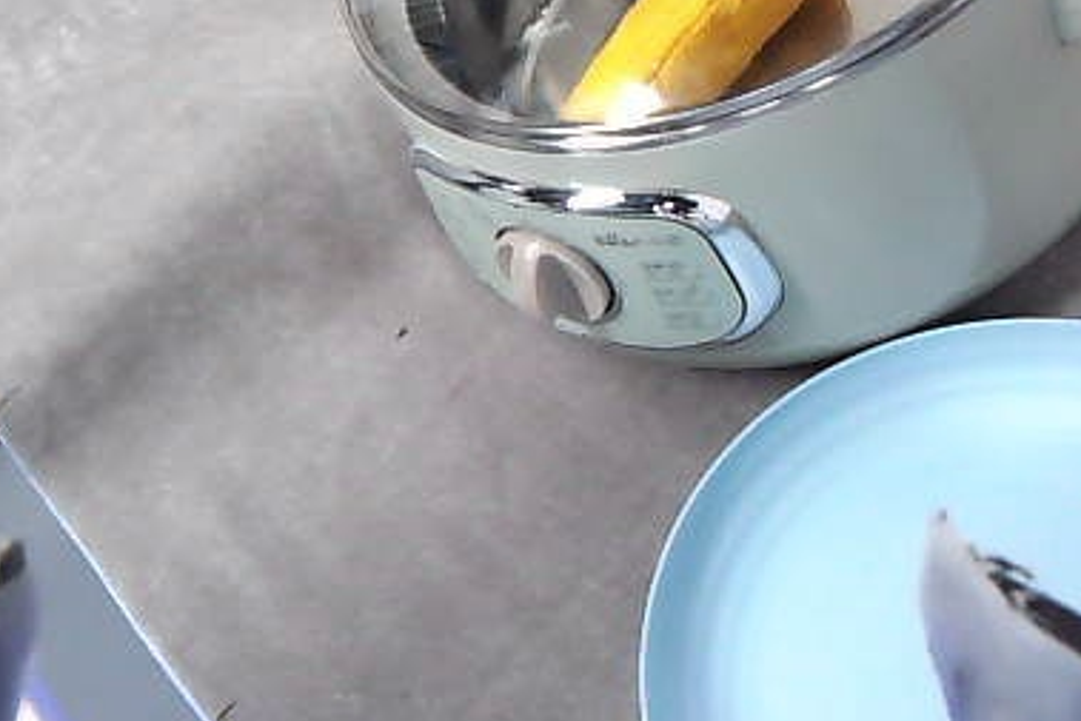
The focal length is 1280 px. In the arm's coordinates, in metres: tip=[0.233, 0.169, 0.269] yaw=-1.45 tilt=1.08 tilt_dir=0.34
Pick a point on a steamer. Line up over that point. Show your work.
Steamer: pixel (951, 189)
Where the gripper would land: below the picture
Gap right in the picture ≈ 0.069 m
Gap up in the picture ≈ 0.186 m
Picture right, in the arm's axes = (cos(yaw), sin(yaw)) = (cos(-1.45), sin(-1.45)) = (0.121, -0.993)
Picture up, in the arm's axes = (-sin(yaw), cos(yaw)) = (0.993, 0.121)
Move = gap right × picture right + gap up × picture up = 0.069 × (0.121, -0.993) + 0.186 × (0.993, 0.121) = (0.193, -0.046) m
New position = tip + move = (0.233, 0.169) + (0.193, -0.046) = (0.426, 0.123) m
Length of the move = √(0.193² + (-0.046)²) = 0.198 m
Lined up to begin with (within 0.02 m)? 0.198 ≥ 0.02, so no
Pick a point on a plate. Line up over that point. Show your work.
Plate: pixel (854, 619)
Where the gripper would land: below the picture
Gap right in the picture ≈ 0.017 m
Gap up in the picture ≈ 0.104 m
Picture right, in the arm's axes = (cos(yaw), sin(yaw)) = (cos(-1.45), sin(-1.45)) = (0.121, -0.993)
Picture up, in the arm's axes = (-sin(yaw), cos(yaw)) = (0.993, 0.121)
Move = gap right × picture right + gap up × picture up = 0.017 × (0.121, -0.993) + 0.104 × (0.993, 0.121) = (0.105, -0.004) m
New position = tip + move = (0.233, 0.169) + (0.105, -0.004) = (0.338, 0.165) m
Length of the move = √(0.105² + (-0.004)²) = 0.105 m
Lined up to begin with (within 0.02 m)? 0.105 ≥ 0.02, so no
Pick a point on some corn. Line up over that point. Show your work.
Corn: pixel (714, 4)
Where the gripper would land: below the picture
Gap right in the picture ≈ 0.014 m
Gap up in the picture ≈ 0.283 m
Picture right, in the arm's axes = (cos(yaw), sin(yaw)) = (cos(-1.45), sin(-1.45)) = (0.121, -0.993)
Picture up, in the arm's axes = (-sin(yaw), cos(yaw)) = (0.993, 0.121)
Move = gap right × picture right + gap up × picture up = 0.014 × (0.121, -0.993) + 0.283 × (0.993, 0.121) = (0.283, 0.020) m
New position = tip + move = (0.233, 0.169) + (0.283, 0.020) = (0.516, 0.189) m
Length of the move = √(0.283² + 0.020²) = 0.284 m
Lined up to begin with (within 0.02 m)? 0.284 ≥ 0.02, so no
